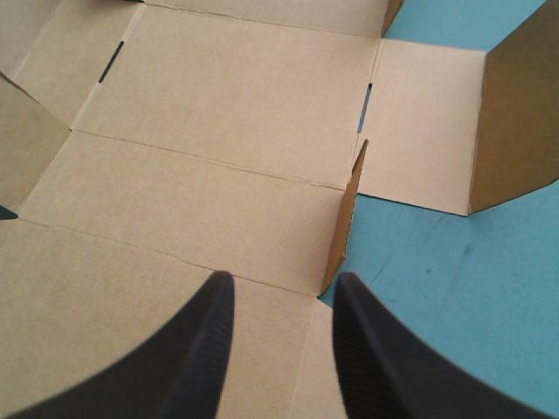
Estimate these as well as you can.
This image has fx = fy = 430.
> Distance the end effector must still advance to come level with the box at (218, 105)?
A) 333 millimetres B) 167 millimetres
A
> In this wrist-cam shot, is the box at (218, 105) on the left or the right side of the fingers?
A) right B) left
B
